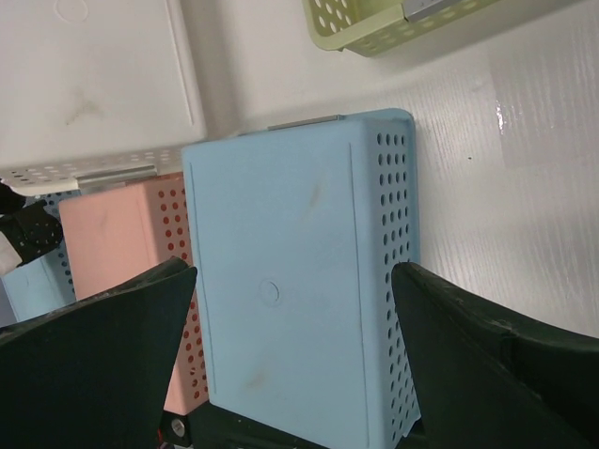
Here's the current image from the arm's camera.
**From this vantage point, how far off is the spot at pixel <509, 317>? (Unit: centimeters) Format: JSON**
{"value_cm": 8.6}

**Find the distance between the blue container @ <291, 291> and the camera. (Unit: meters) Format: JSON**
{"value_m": 0.301}

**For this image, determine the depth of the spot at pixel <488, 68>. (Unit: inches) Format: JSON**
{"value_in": 10.9}

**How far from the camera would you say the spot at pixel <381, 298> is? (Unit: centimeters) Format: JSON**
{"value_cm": 27.2}

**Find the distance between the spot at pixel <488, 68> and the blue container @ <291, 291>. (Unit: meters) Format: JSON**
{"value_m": 0.231}

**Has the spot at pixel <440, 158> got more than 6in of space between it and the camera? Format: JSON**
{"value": true}

